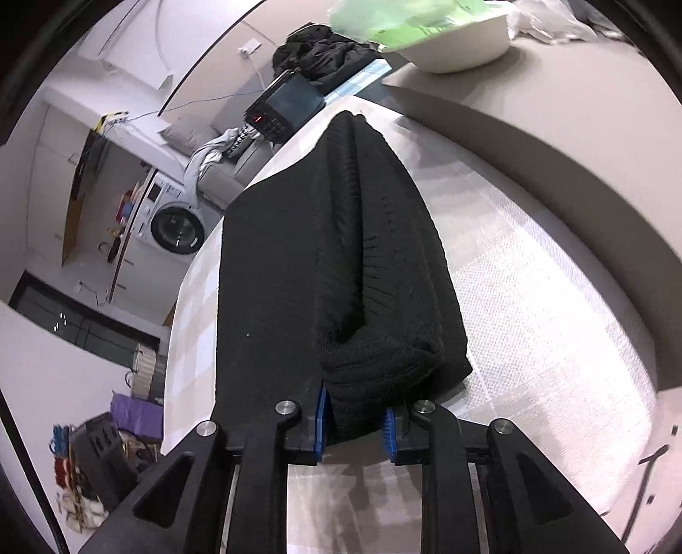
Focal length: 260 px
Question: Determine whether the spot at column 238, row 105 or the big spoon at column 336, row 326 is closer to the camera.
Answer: I can't answer that: there isn't a big spoon in the photo.

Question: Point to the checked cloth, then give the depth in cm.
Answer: column 533, row 320, 12cm

